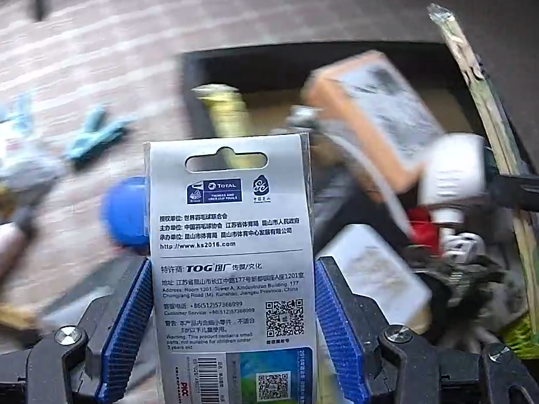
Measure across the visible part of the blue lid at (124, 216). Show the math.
Real size ≈ 4.4 cm
Endpoints: (123, 179), (126, 248)
Size in the image = √((126 − 123)² + (248 − 179)²) = 69 px
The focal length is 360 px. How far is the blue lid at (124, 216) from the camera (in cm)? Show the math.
Depth = focal length × real size / size in the image = 360 × 4.4 / 69 = 23.0 cm
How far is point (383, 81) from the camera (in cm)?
25.8
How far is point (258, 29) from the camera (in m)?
0.33
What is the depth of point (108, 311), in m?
0.09
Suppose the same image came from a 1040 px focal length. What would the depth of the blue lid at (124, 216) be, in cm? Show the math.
Depth = focal length × real size / size in the image = 1040 × 4.4 / 69 = 66.3 cm
